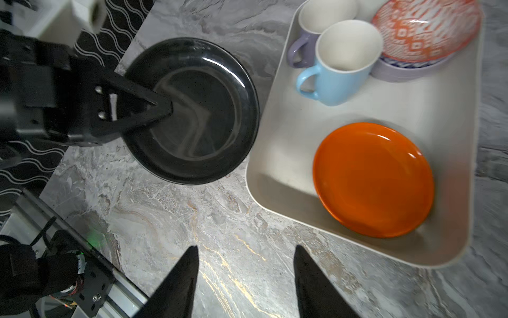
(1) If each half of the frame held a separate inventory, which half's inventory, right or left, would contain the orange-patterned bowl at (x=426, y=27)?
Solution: right
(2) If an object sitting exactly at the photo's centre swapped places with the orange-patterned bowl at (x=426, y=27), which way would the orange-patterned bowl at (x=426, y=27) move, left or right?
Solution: left
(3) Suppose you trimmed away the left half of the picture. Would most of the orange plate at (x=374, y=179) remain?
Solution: yes
